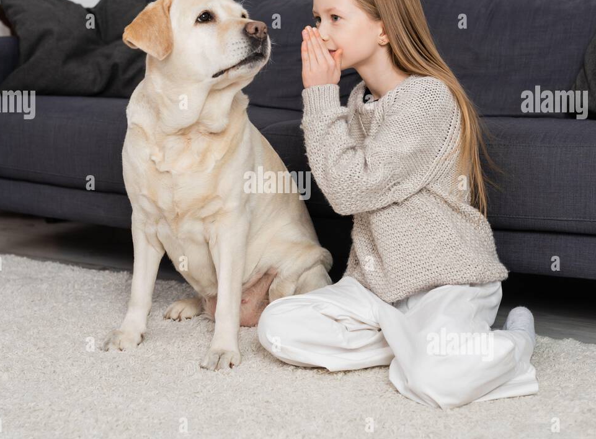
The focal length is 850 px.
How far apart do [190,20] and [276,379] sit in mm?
781

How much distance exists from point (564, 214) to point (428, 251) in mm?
446

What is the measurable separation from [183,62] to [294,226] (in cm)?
52

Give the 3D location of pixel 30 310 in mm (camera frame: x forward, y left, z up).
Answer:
(2259, 713, -243)

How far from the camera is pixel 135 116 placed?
1.94m

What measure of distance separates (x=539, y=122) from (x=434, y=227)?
610 mm

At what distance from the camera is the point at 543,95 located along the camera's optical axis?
252 cm

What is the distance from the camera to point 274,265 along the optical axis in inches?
83.1

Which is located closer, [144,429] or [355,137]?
[144,429]

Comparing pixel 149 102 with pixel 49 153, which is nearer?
pixel 149 102

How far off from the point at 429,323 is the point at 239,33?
2.34 feet

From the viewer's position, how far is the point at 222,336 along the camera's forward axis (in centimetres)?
189

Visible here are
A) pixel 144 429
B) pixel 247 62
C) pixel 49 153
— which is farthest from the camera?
pixel 49 153

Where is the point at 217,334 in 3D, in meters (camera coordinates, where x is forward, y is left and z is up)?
(1.90, 0.18, -0.26)

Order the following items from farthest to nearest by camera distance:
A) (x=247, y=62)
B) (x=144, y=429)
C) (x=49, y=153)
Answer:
1. (x=49, y=153)
2. (x=247, y=62)
3. (x=144, y=429)

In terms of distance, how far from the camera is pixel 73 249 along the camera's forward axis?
312cm

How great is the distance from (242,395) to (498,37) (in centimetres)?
150

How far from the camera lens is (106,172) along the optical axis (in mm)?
2589

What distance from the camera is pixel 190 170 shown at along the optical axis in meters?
1.89

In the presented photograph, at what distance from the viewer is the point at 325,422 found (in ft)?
5.10

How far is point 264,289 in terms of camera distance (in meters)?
2.15

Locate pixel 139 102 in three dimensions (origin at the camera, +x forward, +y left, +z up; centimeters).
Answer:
(194, 36, 27)

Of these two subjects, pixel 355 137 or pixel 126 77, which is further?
pixel 126 77
